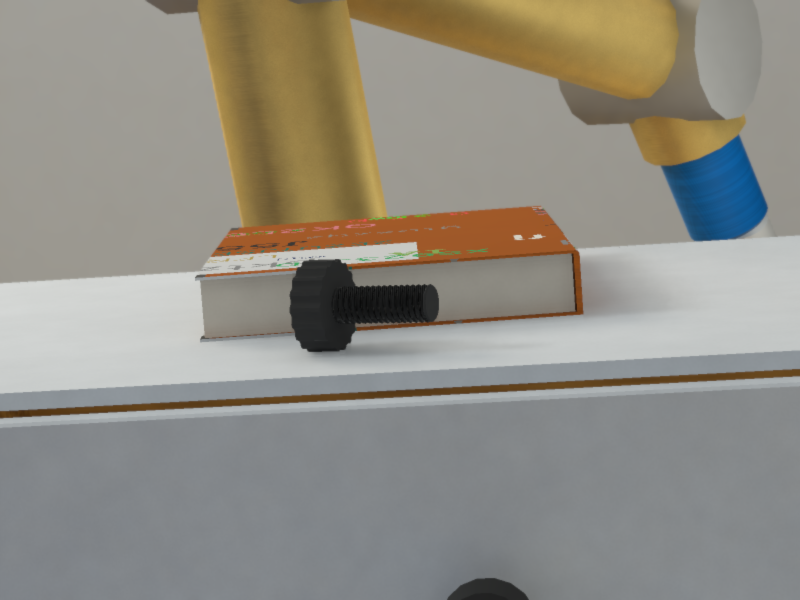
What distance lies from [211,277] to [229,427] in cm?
10.9

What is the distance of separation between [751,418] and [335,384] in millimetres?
120

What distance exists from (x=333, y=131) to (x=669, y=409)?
1.870ft

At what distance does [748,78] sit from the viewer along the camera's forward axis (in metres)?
1.630

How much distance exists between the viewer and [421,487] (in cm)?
68.1

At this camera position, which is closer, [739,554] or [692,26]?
[739,554]

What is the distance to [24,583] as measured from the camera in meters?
0.699

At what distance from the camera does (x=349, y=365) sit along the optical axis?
2.329 ft

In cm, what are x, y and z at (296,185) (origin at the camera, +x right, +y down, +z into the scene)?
(-5.3, -5.9, 121.8)

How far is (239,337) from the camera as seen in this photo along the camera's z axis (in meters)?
0.787

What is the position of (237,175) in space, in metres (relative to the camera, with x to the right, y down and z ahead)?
(-0.085, -0.065, 1.237)

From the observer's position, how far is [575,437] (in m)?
0.674

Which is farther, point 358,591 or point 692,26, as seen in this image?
point 692,26

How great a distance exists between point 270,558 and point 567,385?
0.326 m

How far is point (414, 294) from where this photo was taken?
0.725 metres

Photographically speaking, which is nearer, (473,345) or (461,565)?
(461,565)

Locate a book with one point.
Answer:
(397, 250)

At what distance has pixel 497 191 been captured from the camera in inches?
180.94
